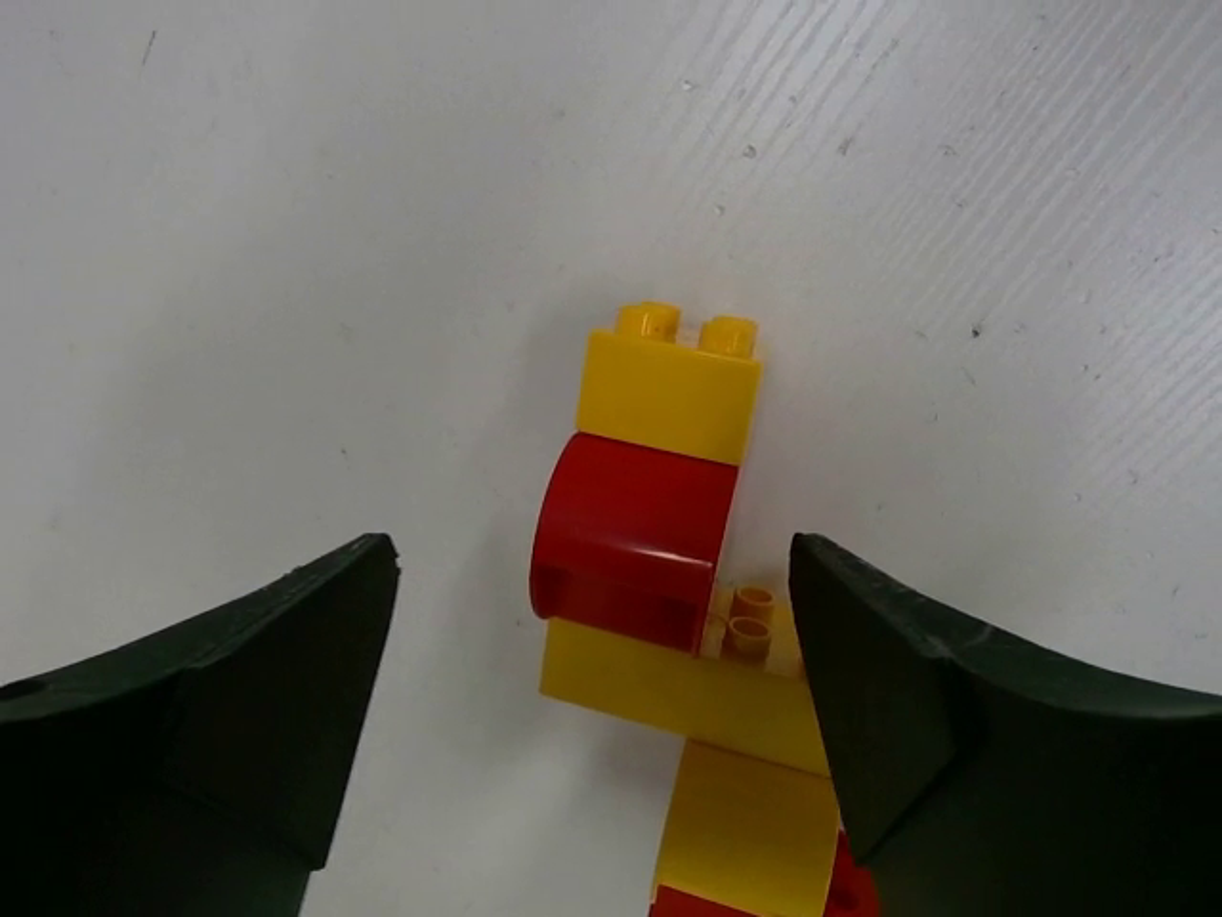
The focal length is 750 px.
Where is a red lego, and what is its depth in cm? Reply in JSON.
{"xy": [634, 516], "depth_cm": 13.3}
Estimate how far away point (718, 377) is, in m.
0.133
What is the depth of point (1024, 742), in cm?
6.4
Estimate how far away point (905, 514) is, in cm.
17.3
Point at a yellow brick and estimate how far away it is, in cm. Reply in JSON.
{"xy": [659, 392], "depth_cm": 13.5}
